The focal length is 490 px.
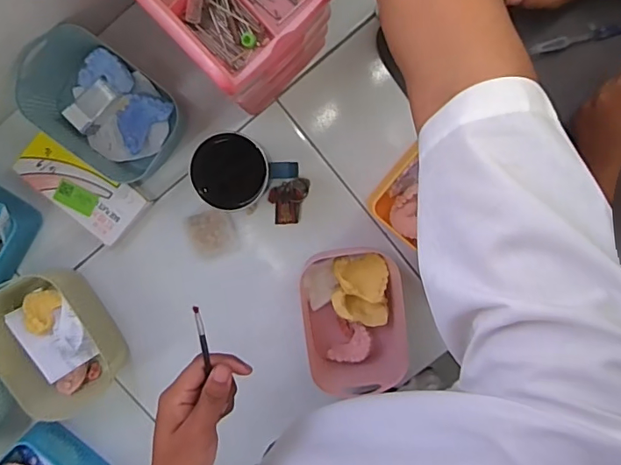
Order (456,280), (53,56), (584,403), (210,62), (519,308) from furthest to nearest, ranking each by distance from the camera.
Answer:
(53,56) → (210,62) → (456,280) → (519,308) → (584,403)

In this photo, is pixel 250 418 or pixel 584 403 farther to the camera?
pixel 250 418

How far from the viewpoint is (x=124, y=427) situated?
26.91 inches

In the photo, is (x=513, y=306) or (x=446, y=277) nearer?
(x=513, y=306)

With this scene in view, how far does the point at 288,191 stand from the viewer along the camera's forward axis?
2.036 ft

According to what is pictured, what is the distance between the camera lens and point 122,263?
0.636 meters

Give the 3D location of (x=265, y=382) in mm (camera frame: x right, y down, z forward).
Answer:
(-60, 199, 648)

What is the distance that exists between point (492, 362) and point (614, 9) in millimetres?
544

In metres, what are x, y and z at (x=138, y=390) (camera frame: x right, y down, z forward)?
(-0.233, 0.214, 0.659)

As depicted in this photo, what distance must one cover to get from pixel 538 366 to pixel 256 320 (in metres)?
0.446

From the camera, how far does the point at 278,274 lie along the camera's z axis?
25.01 inches

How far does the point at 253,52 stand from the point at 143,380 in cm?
46.0

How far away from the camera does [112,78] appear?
0.583 metres

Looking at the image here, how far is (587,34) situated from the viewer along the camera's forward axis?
600mm

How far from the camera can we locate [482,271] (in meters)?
0.282

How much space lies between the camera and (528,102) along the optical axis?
292 millimetres

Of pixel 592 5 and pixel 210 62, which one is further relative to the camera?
pixel 592 5

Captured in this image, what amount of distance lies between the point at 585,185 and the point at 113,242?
0.519m

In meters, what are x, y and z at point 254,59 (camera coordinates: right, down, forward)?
(-0.048, -0.150, 0.424)

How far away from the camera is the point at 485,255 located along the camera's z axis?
0.926 ft

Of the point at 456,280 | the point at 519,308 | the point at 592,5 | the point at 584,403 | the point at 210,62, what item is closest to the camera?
the point at 584,403

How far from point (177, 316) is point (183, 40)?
0.371m

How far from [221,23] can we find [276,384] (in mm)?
441
